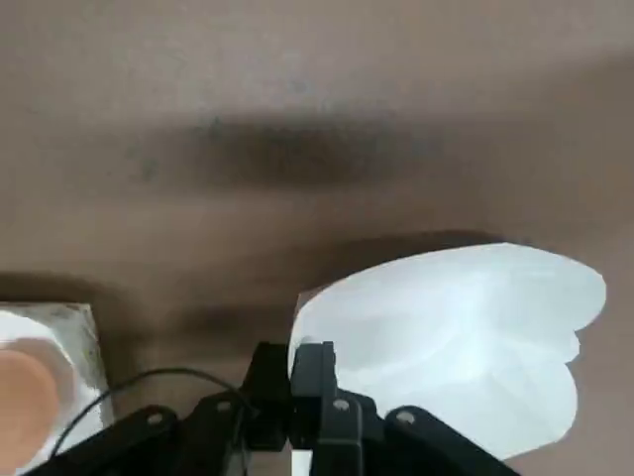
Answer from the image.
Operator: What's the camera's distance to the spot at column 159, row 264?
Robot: Approx. 0.176 m
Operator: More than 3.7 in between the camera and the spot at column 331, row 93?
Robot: Yes
